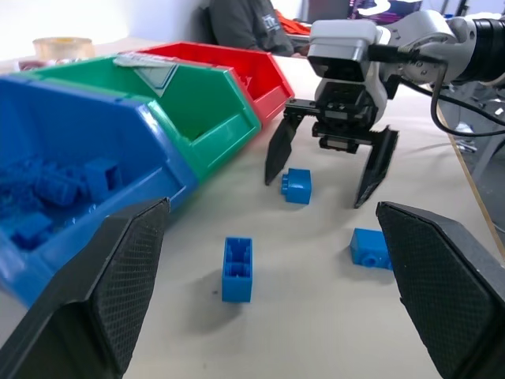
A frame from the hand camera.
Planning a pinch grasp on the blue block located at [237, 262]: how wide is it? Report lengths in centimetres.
1.6
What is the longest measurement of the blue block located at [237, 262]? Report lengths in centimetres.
3.6
